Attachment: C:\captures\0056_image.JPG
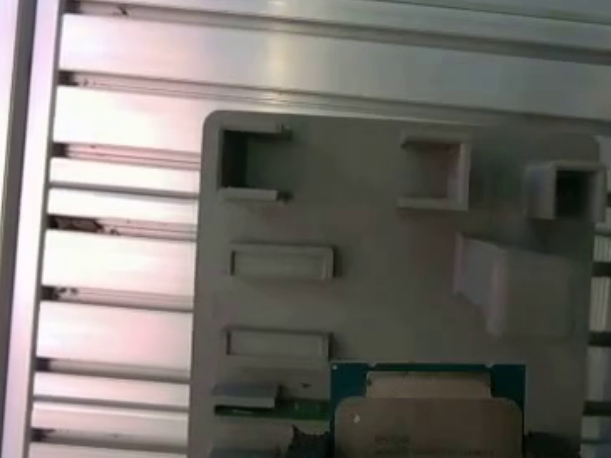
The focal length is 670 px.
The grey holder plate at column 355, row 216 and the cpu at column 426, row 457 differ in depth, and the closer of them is the cpu.
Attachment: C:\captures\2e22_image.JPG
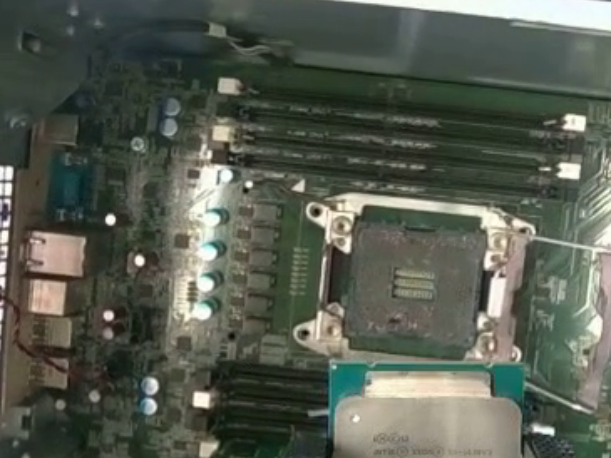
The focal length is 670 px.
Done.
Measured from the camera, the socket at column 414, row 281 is 296mm away.
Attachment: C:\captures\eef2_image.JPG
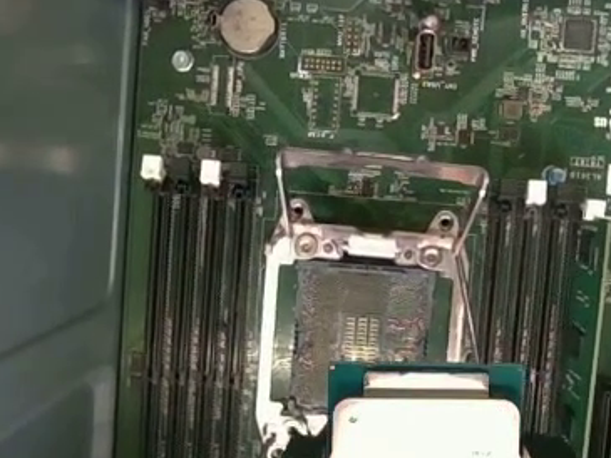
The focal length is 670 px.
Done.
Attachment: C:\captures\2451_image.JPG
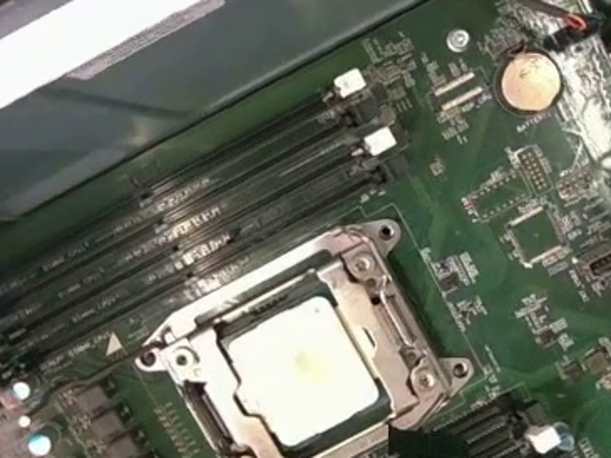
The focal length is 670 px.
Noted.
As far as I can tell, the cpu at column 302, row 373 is 231mm from the camera.
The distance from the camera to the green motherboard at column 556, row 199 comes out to 225mm.
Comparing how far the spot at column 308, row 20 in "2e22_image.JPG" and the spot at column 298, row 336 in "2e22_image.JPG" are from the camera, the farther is the spot at column 298, row 336 in "2e22_image.JPG".
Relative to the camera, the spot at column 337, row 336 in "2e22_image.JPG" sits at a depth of 299mm.
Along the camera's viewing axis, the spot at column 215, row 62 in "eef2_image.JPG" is 251mm out.
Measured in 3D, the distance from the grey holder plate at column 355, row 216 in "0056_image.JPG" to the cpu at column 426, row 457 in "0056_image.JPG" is 218mm.
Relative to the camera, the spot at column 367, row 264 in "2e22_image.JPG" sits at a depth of 297mm.
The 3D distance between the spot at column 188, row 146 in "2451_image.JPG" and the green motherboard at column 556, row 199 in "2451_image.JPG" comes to 129mm.
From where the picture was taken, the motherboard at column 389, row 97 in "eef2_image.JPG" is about 246mm away.
